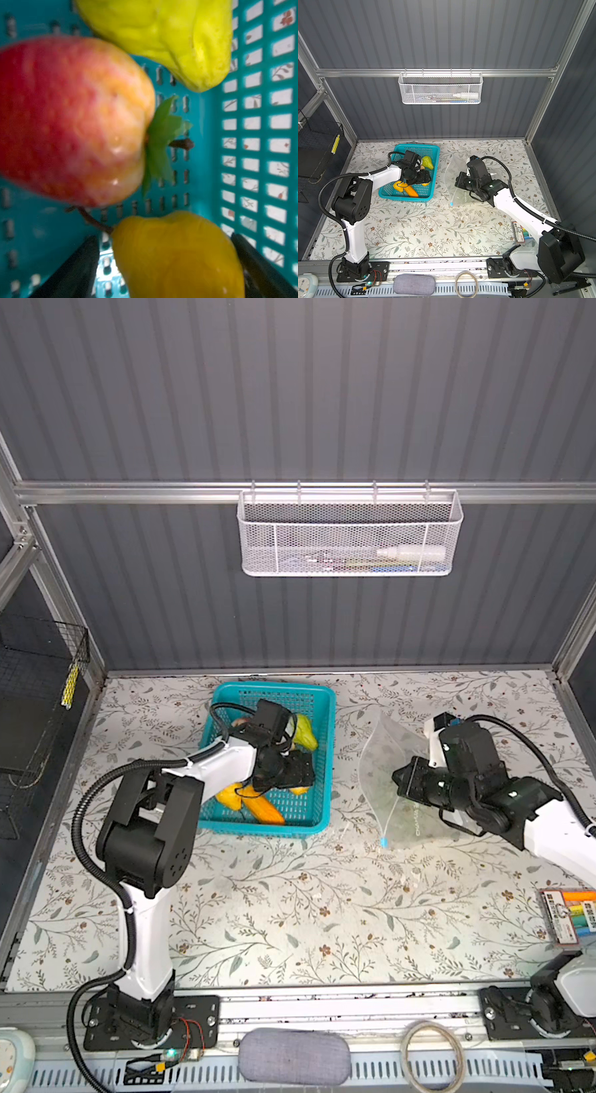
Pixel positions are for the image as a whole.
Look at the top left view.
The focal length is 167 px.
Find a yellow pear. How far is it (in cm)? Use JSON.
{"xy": [178, 257], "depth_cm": 6.5}
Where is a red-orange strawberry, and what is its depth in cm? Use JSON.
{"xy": [49, 121], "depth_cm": 4.6}
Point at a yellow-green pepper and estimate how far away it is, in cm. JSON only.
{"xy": [163, 38], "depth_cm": 6.2}
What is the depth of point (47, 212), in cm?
8.9
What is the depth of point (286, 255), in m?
0.080
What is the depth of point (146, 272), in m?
0.066
